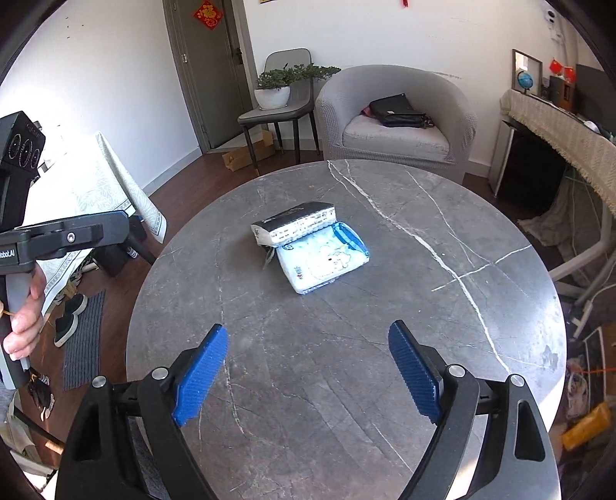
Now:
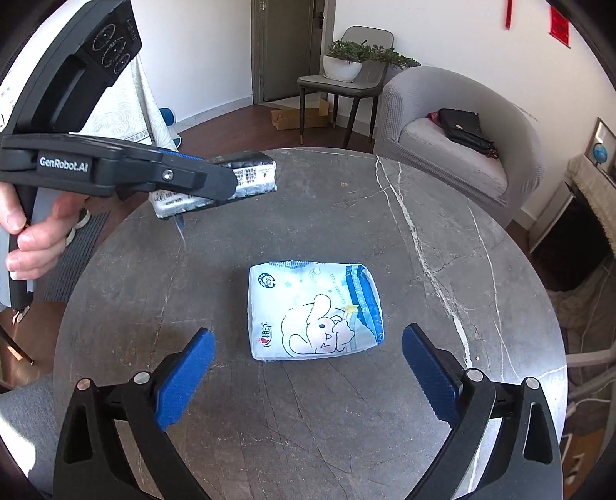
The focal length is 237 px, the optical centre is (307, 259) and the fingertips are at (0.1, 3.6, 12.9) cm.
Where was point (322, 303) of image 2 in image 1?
[325, 249]
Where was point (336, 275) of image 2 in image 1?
[327, 233]
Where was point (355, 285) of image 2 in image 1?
[341, 234]
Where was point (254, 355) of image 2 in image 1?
[296, 289]
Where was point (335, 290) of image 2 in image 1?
[330, 241]
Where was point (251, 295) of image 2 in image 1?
[281, 258]
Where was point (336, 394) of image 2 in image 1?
[356, 298]
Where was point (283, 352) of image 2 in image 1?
[313, 278]
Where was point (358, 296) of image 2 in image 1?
[345, 239]
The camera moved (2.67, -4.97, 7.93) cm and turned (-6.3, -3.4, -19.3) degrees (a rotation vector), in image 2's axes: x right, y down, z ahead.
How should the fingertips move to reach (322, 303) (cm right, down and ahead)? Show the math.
In image 1: (325, 249)
Lens distortion: small
With the camera's turn undone = (325, 249) rotated by (6.3, 3.4, 19.3) degrees = (346, 232)
Disparity in y = 232 - 303 = -71 px
Pixels from centre = 232 - 259 = -27 px
Depth = (focal length * move down - pixels from centre * move ahead) / disparity = (237 * (-4.97) - (-27) * 7.93) / (-71) = (-1177.89 - (-214.11)) / (-71) = -963.78 / (-71) = 13.6 cm
Right of the camera = (x - centre x) * depth / focal length = (322 - 307) * 13.6 / 237 = 0.9 cm
Down from the camera = (y - centre y) * depth / focal length = (303 - 259) * 13.6 / 237 = 2.5 cm
From the fingertips = (right, down, depth) - fingertips = (0.9, 2.5, 13.6) - (0.1, 3.6, 12.9) = (0.8, -1.1, 0.7) cm
Would the fingertips close on that exact spot? maybe
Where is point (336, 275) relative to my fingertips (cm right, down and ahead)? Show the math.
In image 1: (327, 233)
Lens distortion: small
With the camera's turn undone = (327, 233) rotated by (6.3, 3.4, 19.3) degrees = (354, 217)
Disparity in y = 217 - 275 = -58 px
Pixels from centre = 217 - 259 = -42 px
Depth = (focal length * move down - pixels from centre * move ahead) / disparity = (237 * (-4.97) - (-42) * 7.93) / (-58) = (-1177.89 - (-333.06)) / (-58) = -844.83 / (-58) = 14.6 cm
Right of the camera = (x - centre x) * depth / focal length = (336 - 307) * 14.6 / 237 = 1.8 cm
Down from the camera = (y - centre y) * depth / focal length = (275 - 259) * 14.6 / 237 = 1.0 cm
From the fingertips = (right, down, depth) - fingertips = (1.8, 1.0, 14.6) - (0.1, 3.6, 12.9) = (1.7, -2.6, 1.7) cm
Would the fingertips close on that exact spot? no
